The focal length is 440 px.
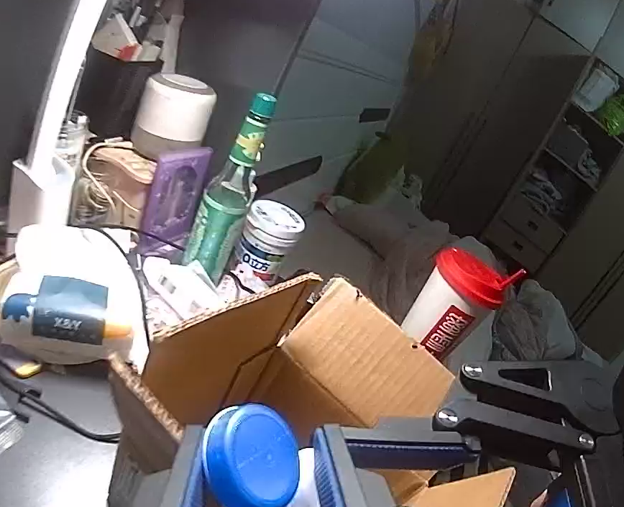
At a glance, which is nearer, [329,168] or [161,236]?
[161,236]

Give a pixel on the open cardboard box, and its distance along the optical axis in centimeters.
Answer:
(336, 354), 31.2 centimeters

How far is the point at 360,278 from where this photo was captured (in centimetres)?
109.8

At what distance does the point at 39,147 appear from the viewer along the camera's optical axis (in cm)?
33.2

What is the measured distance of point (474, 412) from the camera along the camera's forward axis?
0.471 feet

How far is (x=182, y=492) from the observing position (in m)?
0.084

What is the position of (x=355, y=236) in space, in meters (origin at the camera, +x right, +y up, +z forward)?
(0.128, 0.052, 1.291)

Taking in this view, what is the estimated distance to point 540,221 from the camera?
8.406 ft

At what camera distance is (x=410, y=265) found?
3.721 feet

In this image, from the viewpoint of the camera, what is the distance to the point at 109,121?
0.504 metres

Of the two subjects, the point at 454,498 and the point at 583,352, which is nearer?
the point at 454,498

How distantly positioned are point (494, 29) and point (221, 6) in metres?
2.301

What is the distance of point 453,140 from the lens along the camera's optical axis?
8.234ft

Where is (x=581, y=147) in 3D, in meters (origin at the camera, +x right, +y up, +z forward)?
(1.693, 0.720, 2.349)

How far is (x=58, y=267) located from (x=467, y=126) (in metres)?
2.531

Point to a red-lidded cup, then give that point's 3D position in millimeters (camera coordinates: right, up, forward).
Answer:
(459, 311), at (159, -58, 453)

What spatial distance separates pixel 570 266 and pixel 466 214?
0.780 metres

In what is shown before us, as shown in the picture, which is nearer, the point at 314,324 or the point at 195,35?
the point at 314,324

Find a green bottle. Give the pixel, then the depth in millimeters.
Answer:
[228,189], 446 millimeters

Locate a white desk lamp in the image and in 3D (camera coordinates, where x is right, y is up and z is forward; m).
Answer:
(87, 11), at (-0.166, 0.199, 0.277)

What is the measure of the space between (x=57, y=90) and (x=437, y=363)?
370 mm
